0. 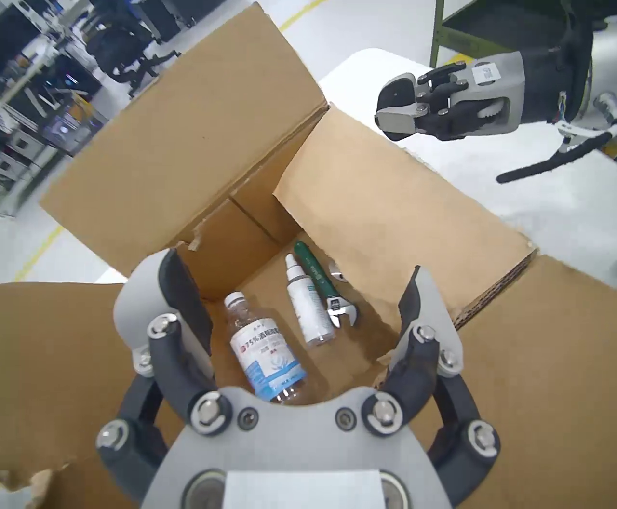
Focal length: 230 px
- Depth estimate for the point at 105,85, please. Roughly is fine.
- The depth is 109 inches.
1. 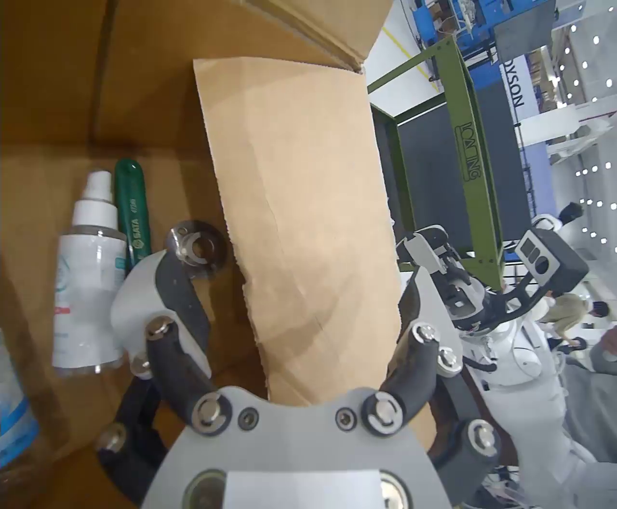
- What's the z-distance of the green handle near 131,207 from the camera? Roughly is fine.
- That's 7 inches.
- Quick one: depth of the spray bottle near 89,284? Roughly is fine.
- Roughly 6 inches from the viewpoint.
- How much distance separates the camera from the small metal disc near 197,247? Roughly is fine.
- 9 inches.
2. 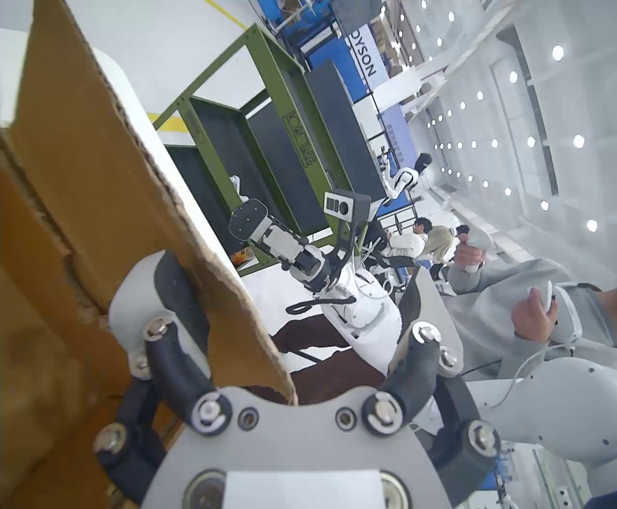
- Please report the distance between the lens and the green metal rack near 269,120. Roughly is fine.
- The depth is 43 inches.
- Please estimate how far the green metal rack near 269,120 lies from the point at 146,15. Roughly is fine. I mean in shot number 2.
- 51 inches or so.
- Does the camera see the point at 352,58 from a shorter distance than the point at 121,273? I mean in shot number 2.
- No.
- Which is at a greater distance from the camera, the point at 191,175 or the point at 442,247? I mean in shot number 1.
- That's the point at 442,247.
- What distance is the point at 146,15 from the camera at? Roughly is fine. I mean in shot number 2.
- Depth: 53 inches.
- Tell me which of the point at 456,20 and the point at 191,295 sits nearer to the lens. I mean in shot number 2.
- The closer one is the point at 191,295.
